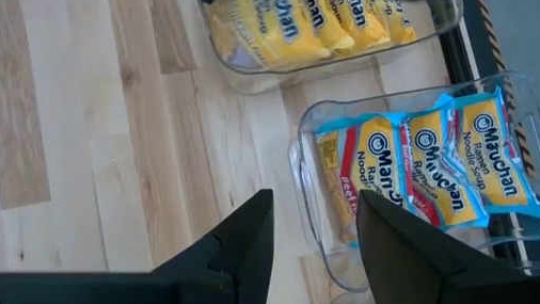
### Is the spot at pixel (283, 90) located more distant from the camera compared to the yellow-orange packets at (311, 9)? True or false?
True.

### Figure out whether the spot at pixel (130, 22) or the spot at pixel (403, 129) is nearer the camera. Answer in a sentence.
Of the spot at pixel (403, 129) and the spot at pixel (130, 22), the shallower in depth is the spot at pixel (403, 129).

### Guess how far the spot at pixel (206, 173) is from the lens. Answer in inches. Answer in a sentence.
The photo places the spot at pixel (206, 173) at a depth of 15.4 inches.

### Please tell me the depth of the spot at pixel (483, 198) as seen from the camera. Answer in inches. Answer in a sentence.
The distance from the camera to the spot at pixel (483, 198) is 14.4 inches.

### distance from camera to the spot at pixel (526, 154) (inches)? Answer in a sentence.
Measured from the camera, the spot at pixel (526, 154) is 14.1 inches away.

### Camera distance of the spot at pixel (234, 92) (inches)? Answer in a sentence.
From the look of it, the spot at pixel (234, 92) is 16.0 inches from the camera.

